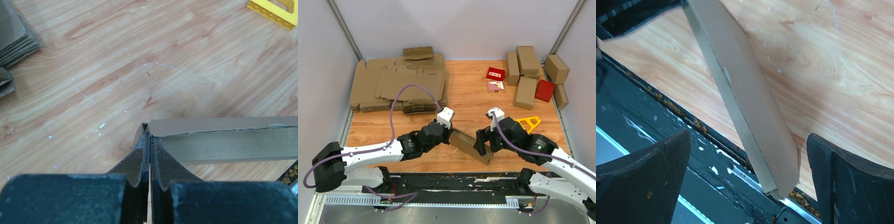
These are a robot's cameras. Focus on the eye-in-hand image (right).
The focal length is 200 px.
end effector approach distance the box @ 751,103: 4.0cm.
